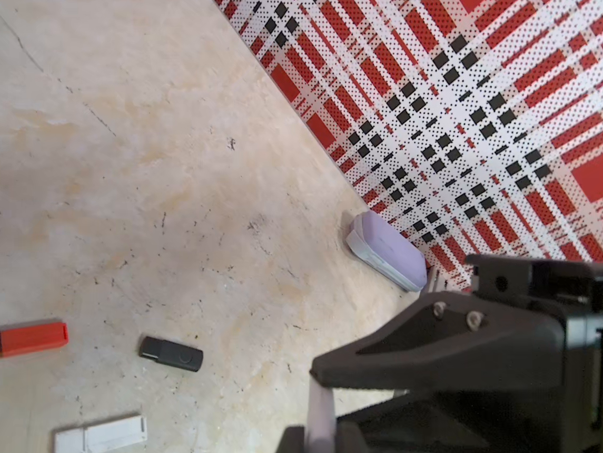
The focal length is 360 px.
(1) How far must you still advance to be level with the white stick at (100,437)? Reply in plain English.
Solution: Looks like 10.8 centimetres.
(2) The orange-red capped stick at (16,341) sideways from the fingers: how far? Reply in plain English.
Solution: 21.0 centimetres left, approximately.
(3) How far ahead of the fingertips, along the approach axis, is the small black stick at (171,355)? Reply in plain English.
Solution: 17.6 centimetres along the approach axis.
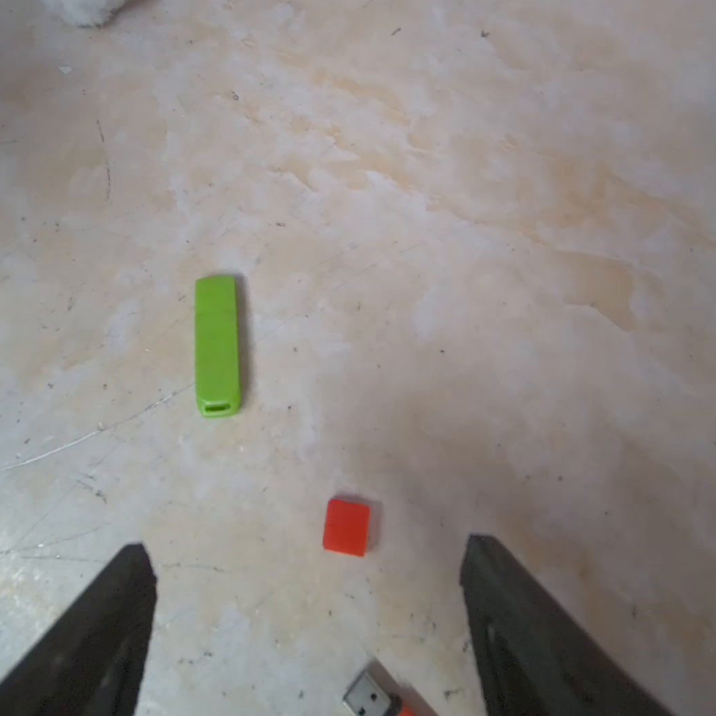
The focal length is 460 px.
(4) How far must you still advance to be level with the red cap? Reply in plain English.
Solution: Looks like 6.1 centimetres.
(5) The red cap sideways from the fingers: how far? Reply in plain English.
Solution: 1.6 centimetres right, approximately.
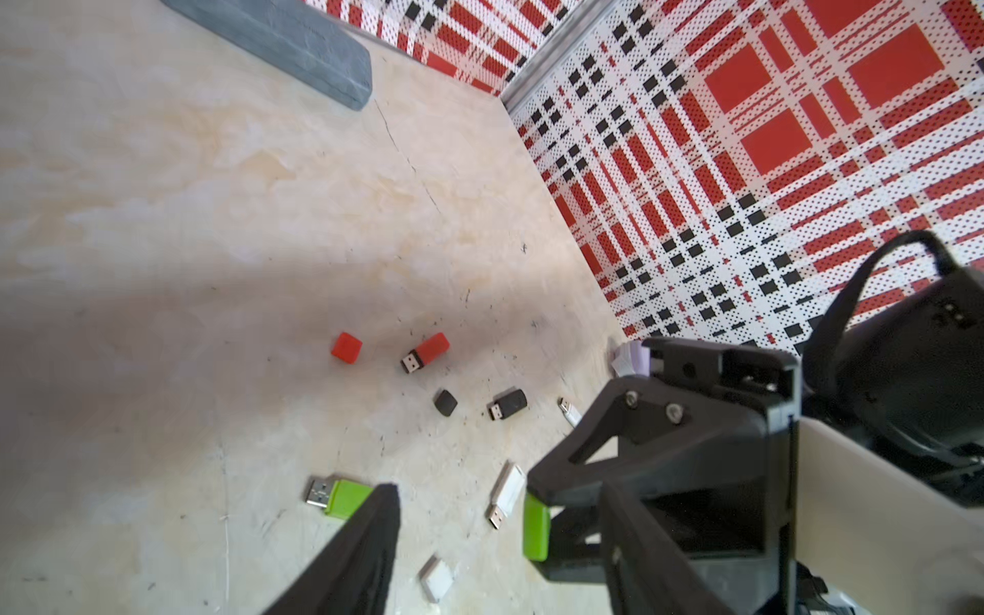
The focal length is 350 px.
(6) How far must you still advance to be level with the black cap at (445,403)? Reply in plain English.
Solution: Looks like 16.5 centimetres.
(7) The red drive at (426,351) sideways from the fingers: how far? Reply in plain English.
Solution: 6.2 centimetres left, approximately.
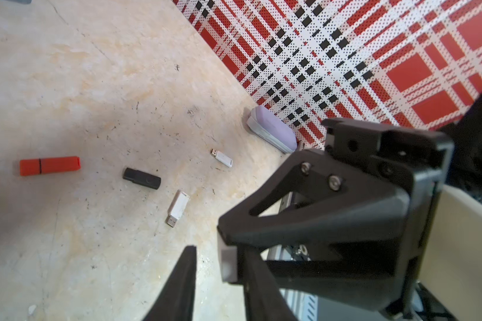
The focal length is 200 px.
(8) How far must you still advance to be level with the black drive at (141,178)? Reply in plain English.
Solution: Looks like 17.8 centimetres.
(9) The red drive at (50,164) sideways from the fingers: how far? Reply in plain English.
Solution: 20.0 centimetres left, approximately.
